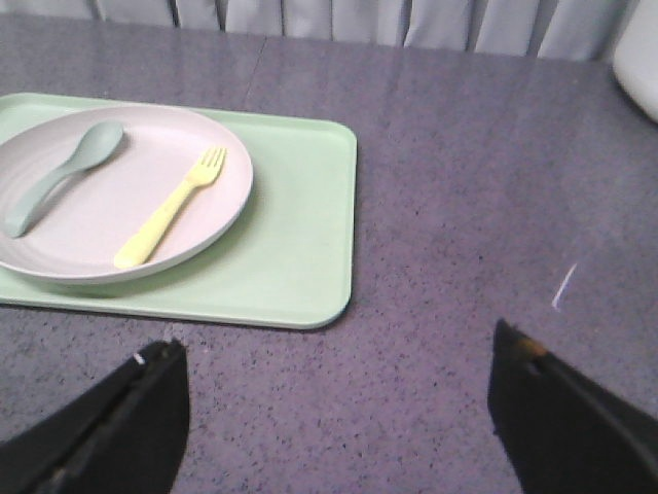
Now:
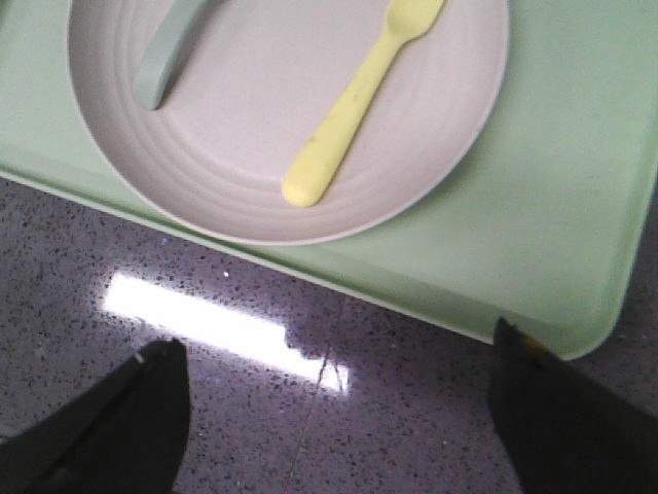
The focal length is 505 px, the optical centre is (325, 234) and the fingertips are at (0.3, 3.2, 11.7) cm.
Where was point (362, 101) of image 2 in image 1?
[171, 211]
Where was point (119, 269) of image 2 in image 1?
out of view
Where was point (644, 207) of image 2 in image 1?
[350, 247]
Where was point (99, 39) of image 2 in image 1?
out of view
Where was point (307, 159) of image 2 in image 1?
[132, 242]
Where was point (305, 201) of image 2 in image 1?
[130, 264]
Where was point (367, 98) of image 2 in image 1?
[174, 210]
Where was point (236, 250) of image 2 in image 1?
[81, 308]
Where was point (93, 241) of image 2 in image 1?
out of view
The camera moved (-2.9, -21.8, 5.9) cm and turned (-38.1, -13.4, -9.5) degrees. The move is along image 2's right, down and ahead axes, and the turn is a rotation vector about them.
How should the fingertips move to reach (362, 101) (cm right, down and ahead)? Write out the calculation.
Same point in image 1: (171, 211)
Lens distortion: small
Without the rotation = (171, 211) rotated by (38.1, 13.4, 9.5) degrees = (310, -214)
Disparity in y = -214 - 101 = -315 px
Pixels from centre = -214 - 234 = -448 px
Depth = (focal length * move down - pixels from centre * move ahead) / disparity = (505 * (-21.8) - (-448) * 5.9) / (-315) = (-11009 - (-2643.2)) / (-315) = -8365.8 / (-315) = 26.6 cm
Right of the camera = (x - centre x) * depth / focal length = (362 - 325) * 26.6 / 505 = 1.9 cm
Down from the camera = (y - centre y) * depth / focal length = (101 - 234) * 26.6 / 505 = -7.0 cm
Offset = (right, down, depth) - fingertips = (1.9, -7.0, 26.6) - (0.3, 3.2, 11.7) = (1.6, -10.2, 14.9) cm
If I closed now, would that point be between the fingertips? no
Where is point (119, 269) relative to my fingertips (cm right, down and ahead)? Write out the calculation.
Same point in image 1: out of view, so can't triangulate
Depth: about 28.2 cm
Right of the camera = (x - centre x) * depth / focal length = (119 - 325) * 28.2 / 505 = -11.5 cm
Down from the camera = (y - centre y) * depth / focal length = (269 - 234) * 28.2 / 505 = 2.0 cm
Offset = (right, down, depth) - fingertips = (-11.5, 2.0, 28.2) - (0.3, 3.2, 11.7) = (-11.8, -1.2, 16.5) cm
If I closed now, would that point be between the fingertips? no
